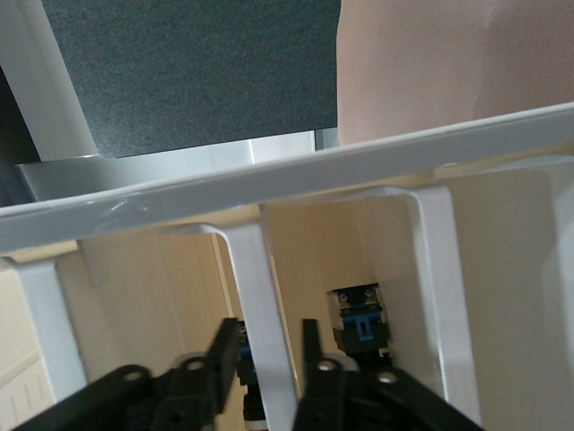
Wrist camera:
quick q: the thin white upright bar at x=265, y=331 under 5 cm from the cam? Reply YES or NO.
NO
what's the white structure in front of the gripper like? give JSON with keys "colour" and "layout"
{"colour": "white", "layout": "open compartments separated by dividers"}
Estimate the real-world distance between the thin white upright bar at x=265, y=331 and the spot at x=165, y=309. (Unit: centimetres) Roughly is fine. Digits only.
10
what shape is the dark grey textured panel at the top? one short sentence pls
It's a flat panel with straight edges, roughly four-sided where visible.
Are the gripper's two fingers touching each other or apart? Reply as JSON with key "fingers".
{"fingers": "apart"}
